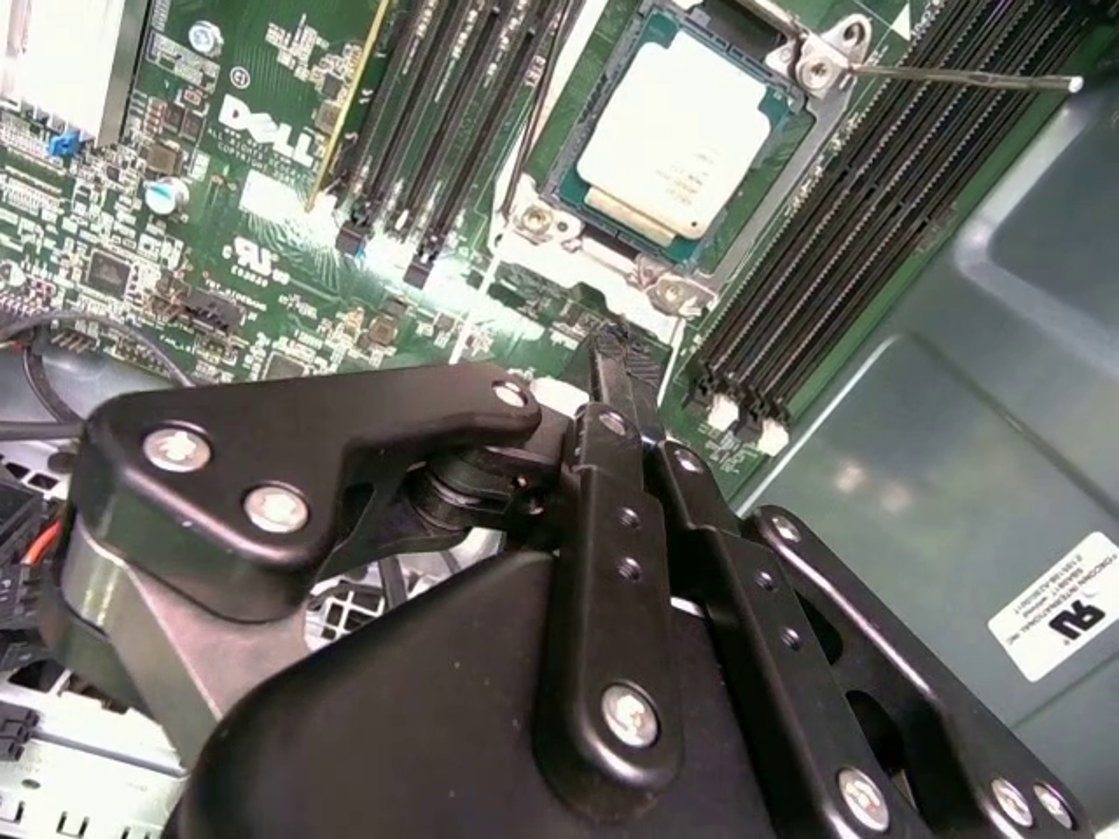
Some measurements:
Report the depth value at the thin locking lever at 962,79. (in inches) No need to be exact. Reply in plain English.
Seen from the camera, the thin locking lever at 962,79 lies at a depth of 6 in.

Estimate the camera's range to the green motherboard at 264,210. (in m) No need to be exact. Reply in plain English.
The green motherboard at 264,210 has a depth from the camera of 0.20 m.

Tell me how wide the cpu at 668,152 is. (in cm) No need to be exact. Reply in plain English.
To grasp the cpu at 668,152, the gripper must open about 4 cm.

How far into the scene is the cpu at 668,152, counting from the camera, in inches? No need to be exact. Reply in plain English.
The cpu at 668,152 appears at a camera distance of 7 in.

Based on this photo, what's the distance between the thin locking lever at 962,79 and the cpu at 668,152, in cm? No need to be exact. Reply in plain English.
Measured in 3D, the distance from the thin locking lever at 962,79 to the cpu at 668,152 is 7 cm.

